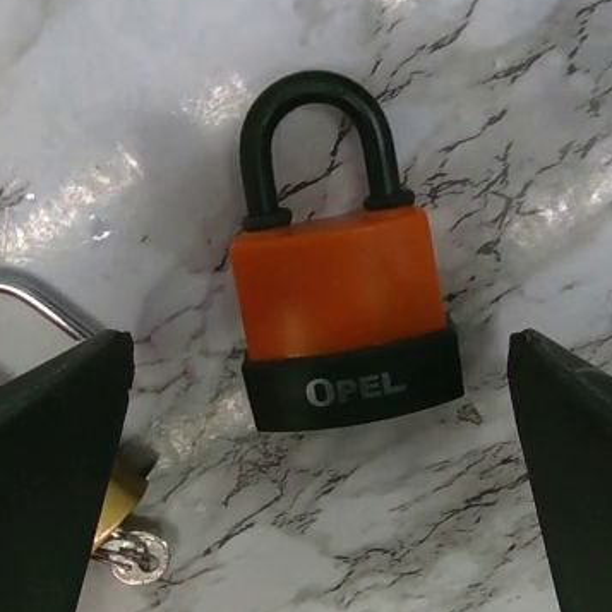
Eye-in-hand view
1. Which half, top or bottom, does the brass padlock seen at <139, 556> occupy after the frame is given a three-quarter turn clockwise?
bottom
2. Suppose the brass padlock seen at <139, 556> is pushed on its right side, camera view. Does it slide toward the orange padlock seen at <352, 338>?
no
